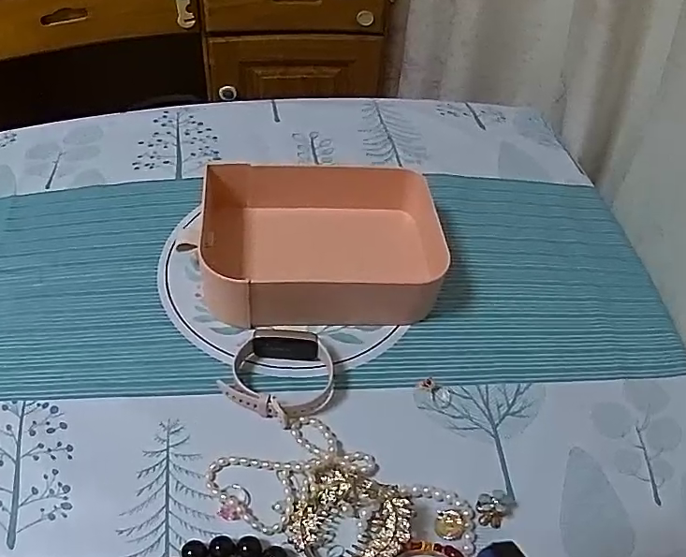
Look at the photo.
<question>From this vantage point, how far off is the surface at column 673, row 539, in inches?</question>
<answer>I'd say 12.7 in.</answer>
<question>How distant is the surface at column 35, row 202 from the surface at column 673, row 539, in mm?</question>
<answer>It's about 590 mm.</answer>
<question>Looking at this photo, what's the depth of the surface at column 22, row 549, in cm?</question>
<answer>I'd estimate 27.2 cm.</answer>
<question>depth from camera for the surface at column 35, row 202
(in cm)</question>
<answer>47.4 cm, roughly.</answer>
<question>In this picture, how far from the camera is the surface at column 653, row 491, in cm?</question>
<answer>Roughly 34.7 cm from the viewpoint.</answer>
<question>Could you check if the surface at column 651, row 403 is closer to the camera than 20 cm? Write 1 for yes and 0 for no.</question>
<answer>0</answer>
